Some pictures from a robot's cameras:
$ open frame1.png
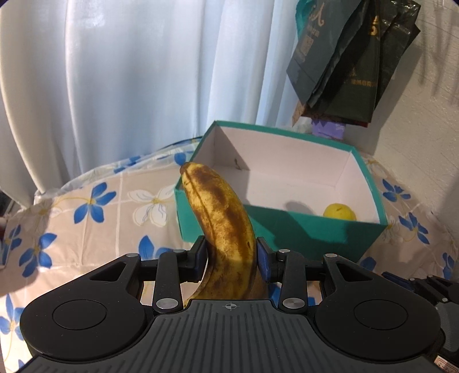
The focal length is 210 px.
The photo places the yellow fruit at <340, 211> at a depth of 31.3 cm.
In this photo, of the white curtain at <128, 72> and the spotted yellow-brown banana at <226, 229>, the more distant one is the white curtain.
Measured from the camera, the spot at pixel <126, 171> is 43.5 cm away.
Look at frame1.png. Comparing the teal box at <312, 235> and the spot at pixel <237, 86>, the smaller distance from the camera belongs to the teal box at <312, 235>.
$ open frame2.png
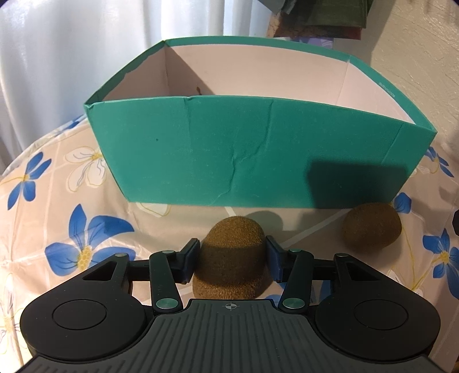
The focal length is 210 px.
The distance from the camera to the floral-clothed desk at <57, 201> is 19.5 cm.
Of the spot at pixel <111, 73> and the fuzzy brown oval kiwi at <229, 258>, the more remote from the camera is the spot at pixel <111, 73>.
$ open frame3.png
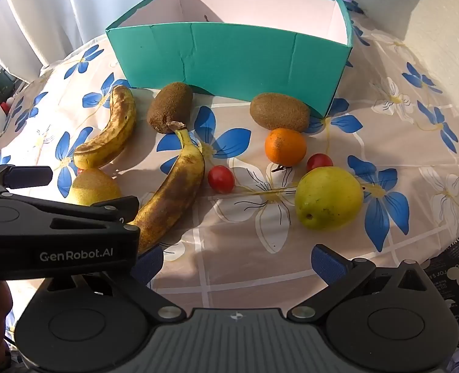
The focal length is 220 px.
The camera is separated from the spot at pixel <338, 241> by 20.0 cm.
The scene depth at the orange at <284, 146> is 20.6 cm.
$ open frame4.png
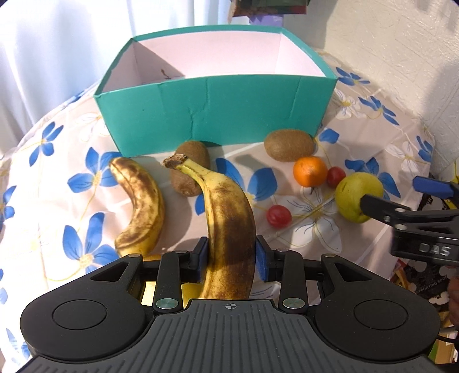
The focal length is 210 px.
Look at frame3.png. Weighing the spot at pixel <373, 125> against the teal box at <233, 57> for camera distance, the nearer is the teal box at <233, 57>.
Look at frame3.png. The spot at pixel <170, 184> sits 19.9 cm from the camera.
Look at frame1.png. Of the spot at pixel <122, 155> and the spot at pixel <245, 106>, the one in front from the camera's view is the spot at pixel <122, 155>.
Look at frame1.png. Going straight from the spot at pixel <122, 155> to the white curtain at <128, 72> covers 21.0 cm.
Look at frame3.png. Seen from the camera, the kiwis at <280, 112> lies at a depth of 22.5 cm.
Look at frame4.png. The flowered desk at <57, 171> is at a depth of 26.3 cm.
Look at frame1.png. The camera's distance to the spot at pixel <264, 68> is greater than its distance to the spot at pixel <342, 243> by 24.5 cm.
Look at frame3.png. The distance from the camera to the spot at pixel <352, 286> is 6.5 cm.
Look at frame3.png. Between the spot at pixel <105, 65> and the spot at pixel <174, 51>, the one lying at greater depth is the spot at pixel <105, 65>.
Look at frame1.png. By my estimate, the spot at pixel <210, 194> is 13.8 cm from the camera.
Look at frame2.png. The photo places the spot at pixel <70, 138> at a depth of 27.3 cm.
